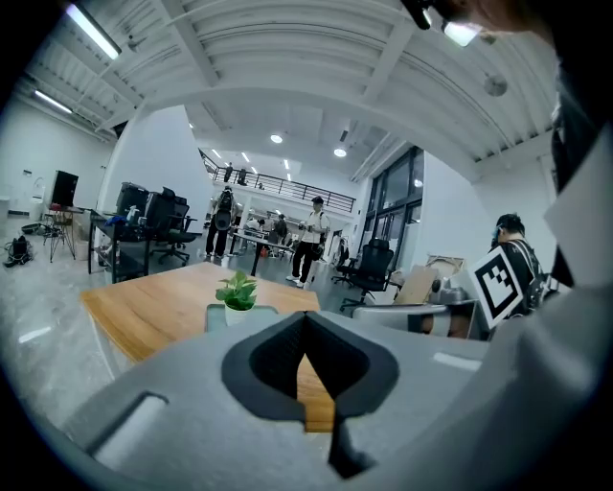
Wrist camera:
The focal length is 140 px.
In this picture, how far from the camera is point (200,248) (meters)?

3.19

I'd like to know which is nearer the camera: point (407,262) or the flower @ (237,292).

flower @ (237,292)

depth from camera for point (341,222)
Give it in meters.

6.97

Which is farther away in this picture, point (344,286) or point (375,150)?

point (375,150)

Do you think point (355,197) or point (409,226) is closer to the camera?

point (409,226)

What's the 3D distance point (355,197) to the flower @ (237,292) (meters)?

7.30

